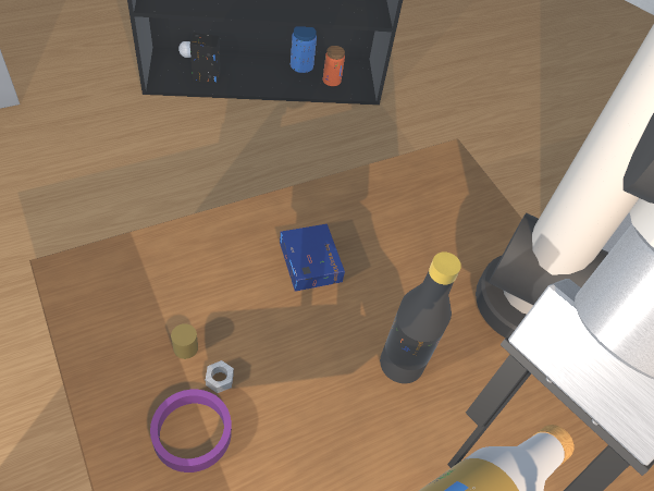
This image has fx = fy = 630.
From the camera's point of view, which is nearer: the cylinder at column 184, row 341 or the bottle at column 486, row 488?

the bottle

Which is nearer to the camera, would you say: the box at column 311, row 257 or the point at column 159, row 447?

the point at column 159, row 447

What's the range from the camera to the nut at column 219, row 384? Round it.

~78cm

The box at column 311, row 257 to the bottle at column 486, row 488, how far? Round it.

~53cm

